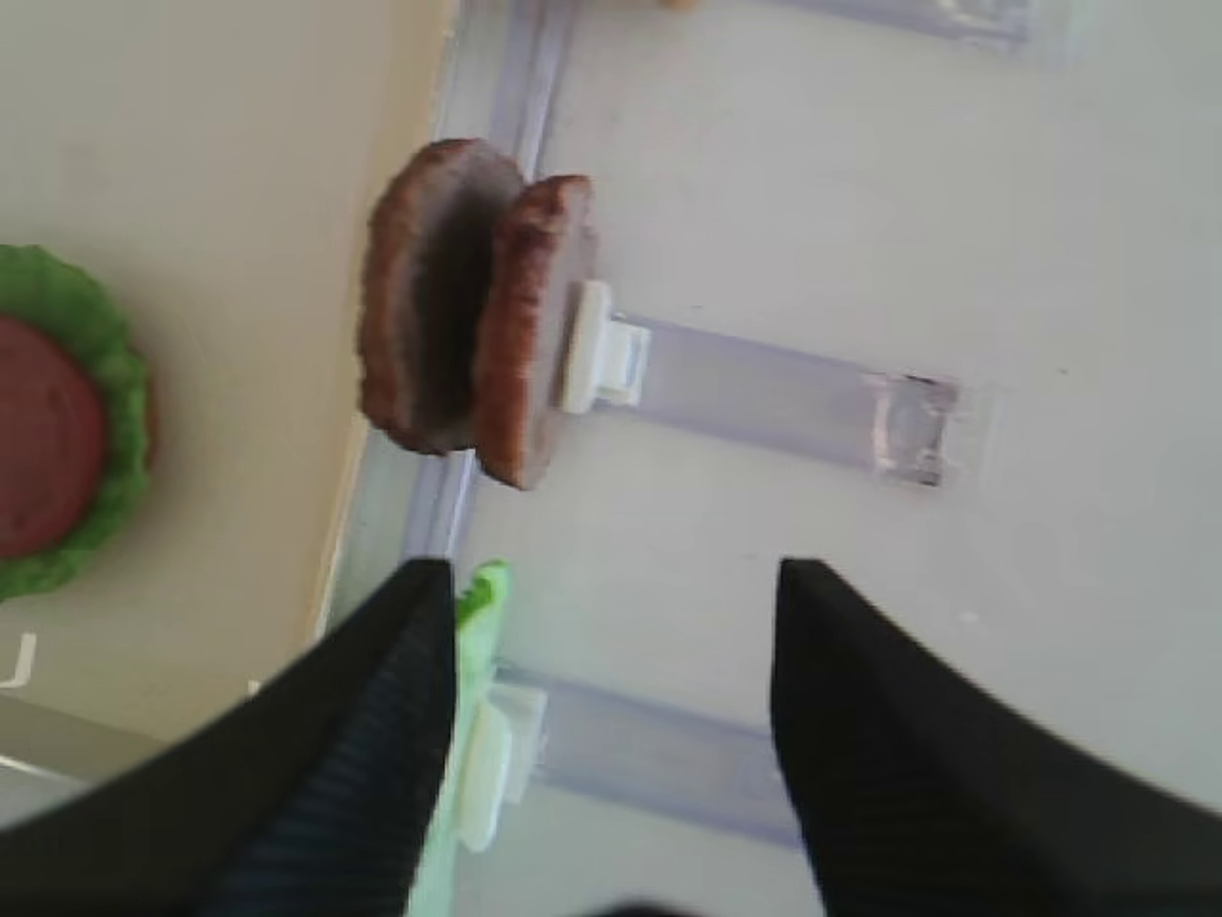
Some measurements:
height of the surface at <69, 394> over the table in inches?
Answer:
1.4 in.
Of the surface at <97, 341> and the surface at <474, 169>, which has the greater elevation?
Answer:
The surface at <474, 169>.
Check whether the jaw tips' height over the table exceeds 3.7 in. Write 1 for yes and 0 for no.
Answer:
1.
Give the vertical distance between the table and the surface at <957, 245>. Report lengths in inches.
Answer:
0.0 in.
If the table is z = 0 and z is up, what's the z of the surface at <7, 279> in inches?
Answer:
1.0 in.
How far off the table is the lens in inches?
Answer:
12.5 in.
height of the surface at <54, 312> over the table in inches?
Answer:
1.1 in.
